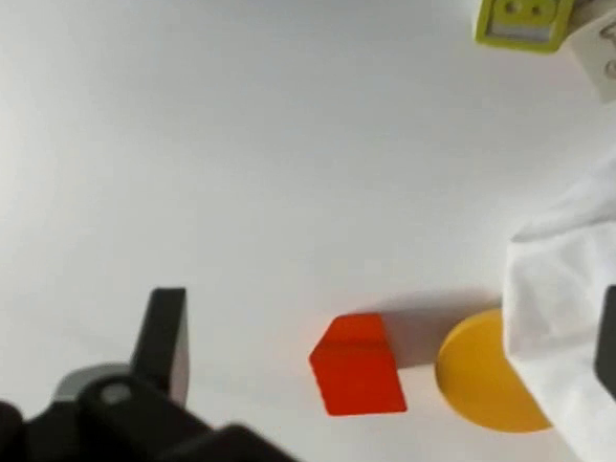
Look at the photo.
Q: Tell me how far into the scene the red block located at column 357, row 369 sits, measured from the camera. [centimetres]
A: 37.5
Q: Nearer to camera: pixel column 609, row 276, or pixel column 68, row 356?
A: pixel column 609, row 276
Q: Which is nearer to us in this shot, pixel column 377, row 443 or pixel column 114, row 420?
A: pixel column 114, row 420
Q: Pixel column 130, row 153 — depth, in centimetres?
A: 36.7
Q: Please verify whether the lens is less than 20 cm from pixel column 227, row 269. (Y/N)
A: N.
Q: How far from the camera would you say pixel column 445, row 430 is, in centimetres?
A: 43.3
